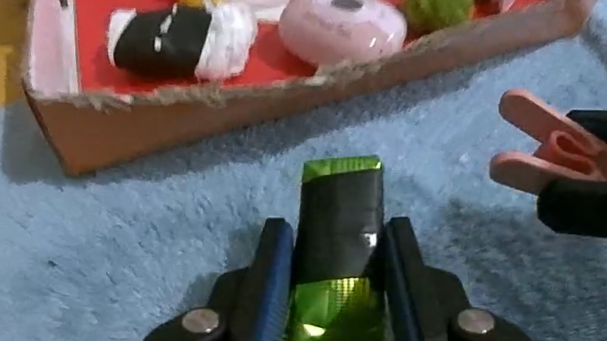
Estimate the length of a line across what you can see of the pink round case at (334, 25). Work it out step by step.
True span ≈ 5.3 cm
Endpoints: (279, 35), (402, 13)
Span in the image = √((402 - 279)² + (35 - 13)²) = 125 px
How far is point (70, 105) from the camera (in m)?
0.132
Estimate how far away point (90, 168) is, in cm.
16.2
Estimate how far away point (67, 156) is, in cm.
15.2
